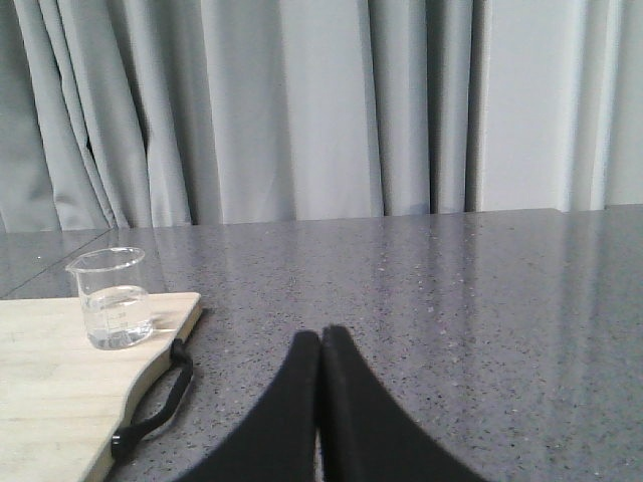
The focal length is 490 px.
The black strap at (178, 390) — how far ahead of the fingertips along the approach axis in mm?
156mm

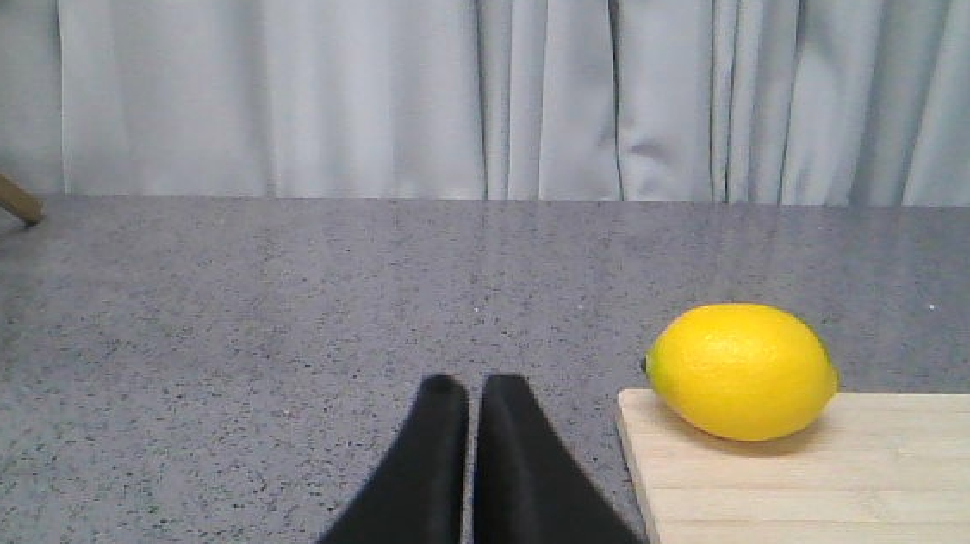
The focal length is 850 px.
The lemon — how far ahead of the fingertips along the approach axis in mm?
245mm

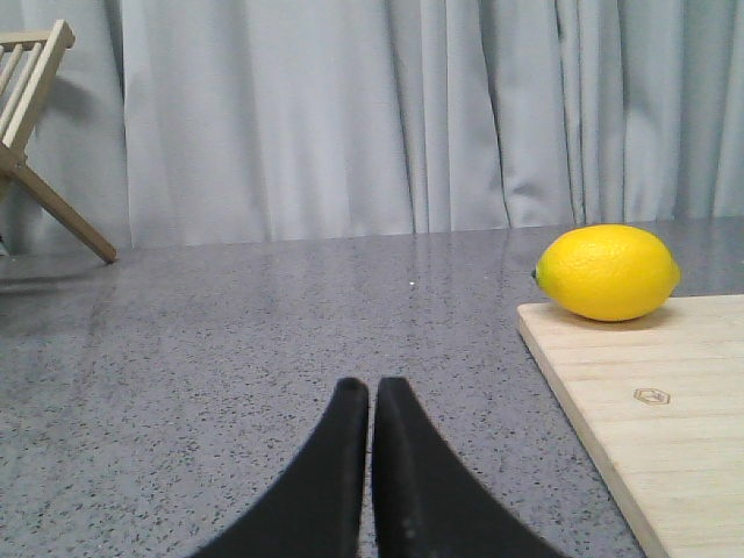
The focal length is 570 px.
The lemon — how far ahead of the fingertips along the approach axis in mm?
238mm

